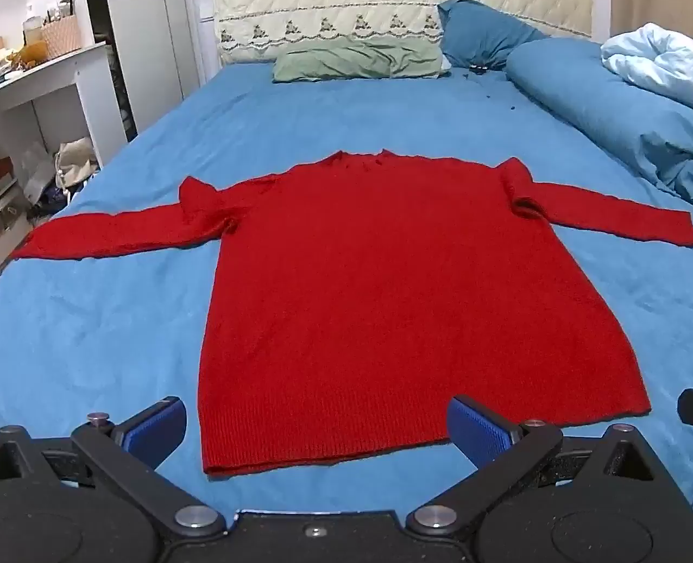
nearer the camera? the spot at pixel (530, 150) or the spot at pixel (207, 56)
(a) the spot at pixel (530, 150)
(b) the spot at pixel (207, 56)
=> a
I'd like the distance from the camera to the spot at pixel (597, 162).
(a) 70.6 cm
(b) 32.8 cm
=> a
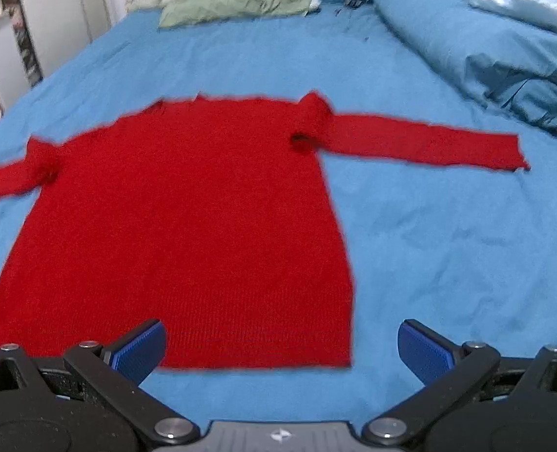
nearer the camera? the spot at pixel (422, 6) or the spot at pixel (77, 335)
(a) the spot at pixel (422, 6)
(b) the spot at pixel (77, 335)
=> b
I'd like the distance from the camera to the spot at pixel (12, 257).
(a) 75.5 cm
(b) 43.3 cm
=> b
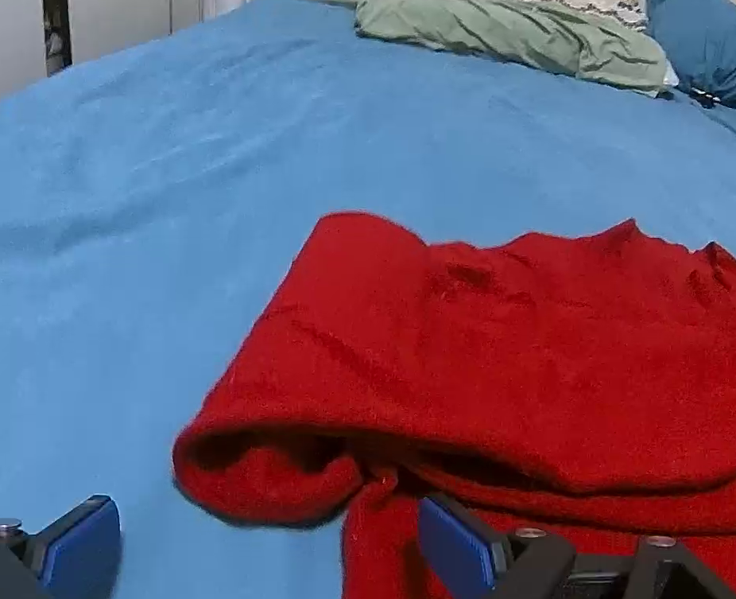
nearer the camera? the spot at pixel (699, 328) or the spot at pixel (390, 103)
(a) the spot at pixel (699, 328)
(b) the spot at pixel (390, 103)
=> a
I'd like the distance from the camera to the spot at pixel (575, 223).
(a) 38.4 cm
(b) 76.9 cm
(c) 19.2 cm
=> a
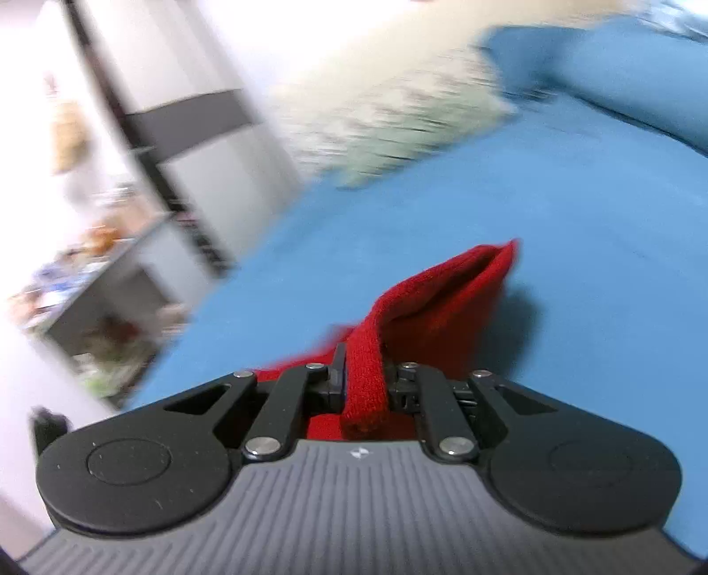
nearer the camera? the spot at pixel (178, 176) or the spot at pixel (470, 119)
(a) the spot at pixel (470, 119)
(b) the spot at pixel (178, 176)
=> a
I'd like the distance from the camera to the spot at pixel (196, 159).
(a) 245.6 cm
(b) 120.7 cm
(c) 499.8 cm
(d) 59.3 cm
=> b
